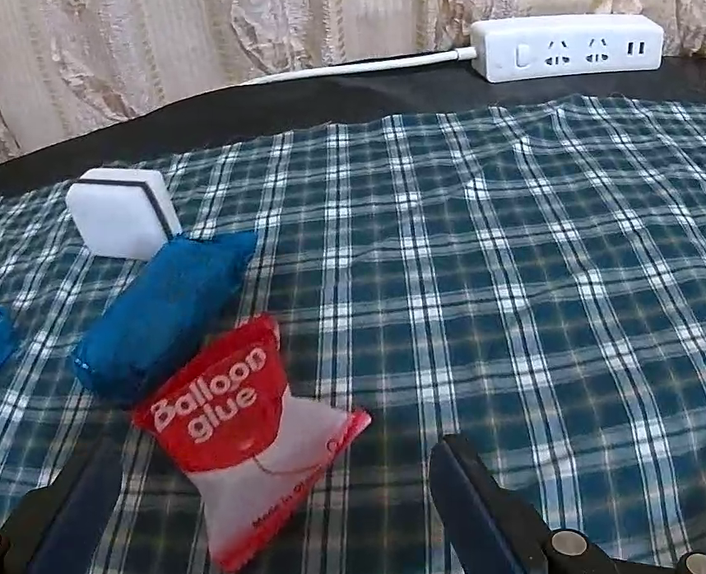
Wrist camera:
the surface at (240,143) depth value	34.8 cm.
greater camera distance (the surface at (455,215), the surface at (136,533))	The surface at (455,215).
camera-to-surface at (464,480) distance	9.5 cm.
true distance the surface at (240,143) to the surface at (597,282)	25.5 cm.
depth at the surface at (388,347)	20.2 cm.
the surface at (697,268) depth estimate	20.6 cm.
